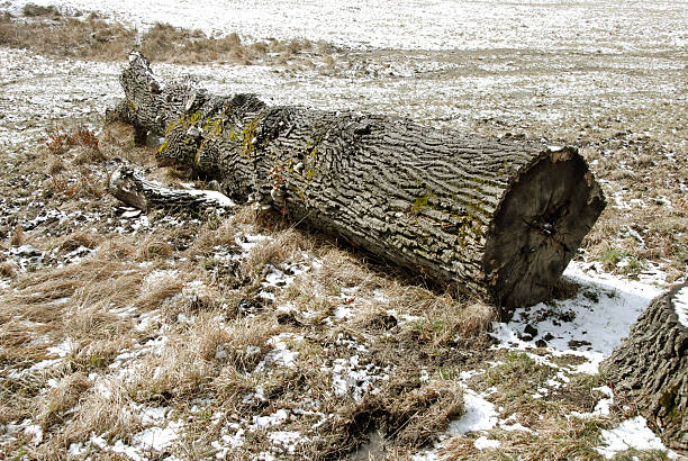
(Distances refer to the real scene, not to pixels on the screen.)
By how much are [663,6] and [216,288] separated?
40.8 m

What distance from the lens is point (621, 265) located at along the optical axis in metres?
4.56

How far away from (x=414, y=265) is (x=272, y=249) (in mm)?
1563

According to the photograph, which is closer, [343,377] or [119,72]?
[343,377]

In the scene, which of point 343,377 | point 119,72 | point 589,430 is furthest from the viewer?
point 119,72

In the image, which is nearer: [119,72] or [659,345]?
[659,345]

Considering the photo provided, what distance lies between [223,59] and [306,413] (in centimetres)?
1683

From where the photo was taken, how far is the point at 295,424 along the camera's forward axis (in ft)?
8.87

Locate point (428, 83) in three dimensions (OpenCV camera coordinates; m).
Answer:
(2.76, -4.77, 13.93)

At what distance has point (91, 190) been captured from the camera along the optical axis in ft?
19.8

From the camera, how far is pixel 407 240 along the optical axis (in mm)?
3916

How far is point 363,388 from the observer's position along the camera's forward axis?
2973 mm

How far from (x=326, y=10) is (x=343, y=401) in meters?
30.7

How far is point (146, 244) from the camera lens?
4703mm

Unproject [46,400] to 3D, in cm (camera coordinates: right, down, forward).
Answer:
(-191, 109, 275)

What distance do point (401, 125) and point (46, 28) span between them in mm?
21528

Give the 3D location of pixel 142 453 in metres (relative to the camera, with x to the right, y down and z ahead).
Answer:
(-1.17, 1.29, 2.48)

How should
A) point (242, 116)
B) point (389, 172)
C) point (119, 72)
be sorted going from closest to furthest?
point (389, 172) < point (242, 116) < point (119, 72)

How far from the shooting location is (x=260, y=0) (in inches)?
1235

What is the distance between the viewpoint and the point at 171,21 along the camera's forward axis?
21.7 metres

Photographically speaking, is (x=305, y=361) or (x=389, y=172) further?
(x=389, y=172)

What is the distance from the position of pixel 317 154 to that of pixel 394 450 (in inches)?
128

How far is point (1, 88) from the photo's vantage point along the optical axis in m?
12.1
